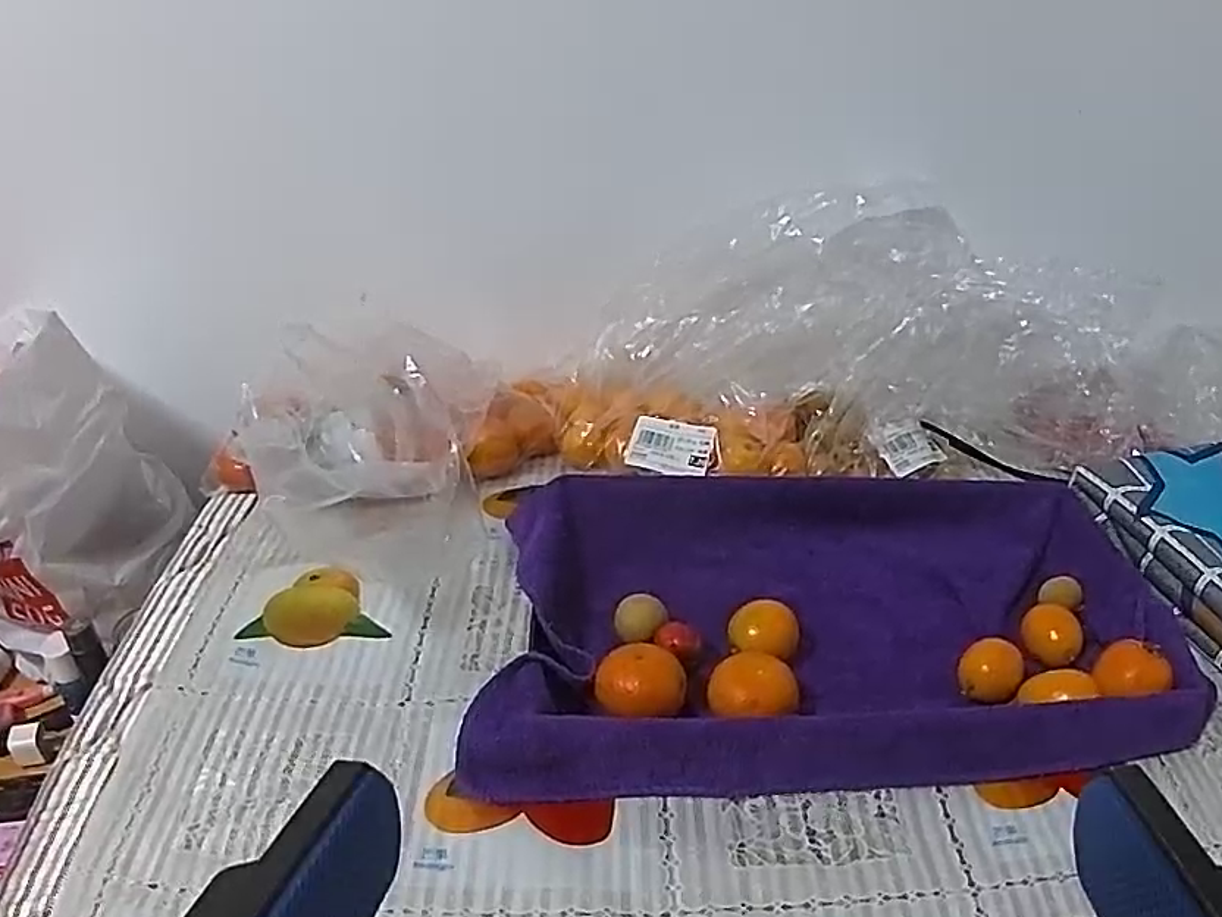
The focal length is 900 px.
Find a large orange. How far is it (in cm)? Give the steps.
Pixel: (642, 682)
Edge pixels: (594, 680), (686, 680)
Size in pixels = 686 - 594 = 92 px
Real size: about 4.2 cm
Distance from the camera = focal length * real size / size in pixels = 900 * 4.2 / 92 = 41.1 cm
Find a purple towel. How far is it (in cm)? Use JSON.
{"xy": [895, 575], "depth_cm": 52.4}
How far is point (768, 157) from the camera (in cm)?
61.5
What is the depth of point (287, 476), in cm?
45.4
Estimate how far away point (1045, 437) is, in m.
0.63
